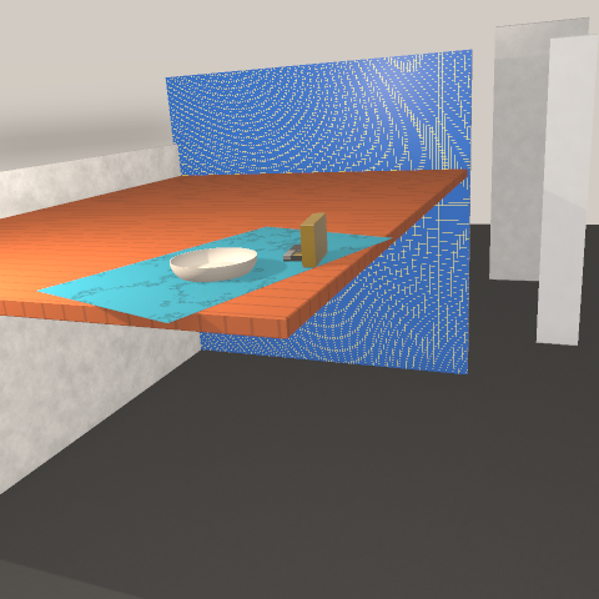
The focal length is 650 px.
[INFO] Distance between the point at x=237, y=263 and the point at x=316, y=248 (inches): 5.5
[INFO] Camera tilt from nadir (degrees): 73
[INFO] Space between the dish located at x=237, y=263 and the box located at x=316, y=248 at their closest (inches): 3.0
